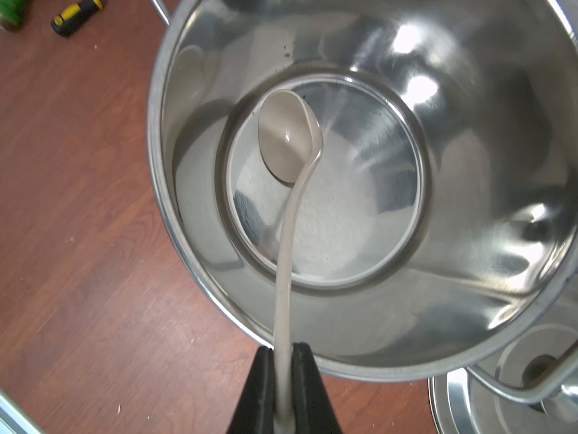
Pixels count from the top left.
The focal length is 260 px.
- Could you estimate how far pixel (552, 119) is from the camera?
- 17.1 cm
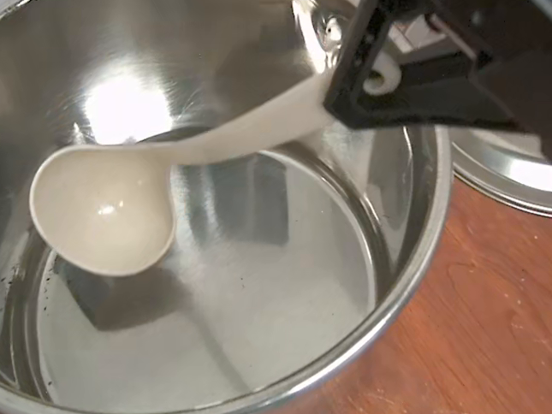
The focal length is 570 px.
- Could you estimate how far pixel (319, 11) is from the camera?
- 33.7 cm
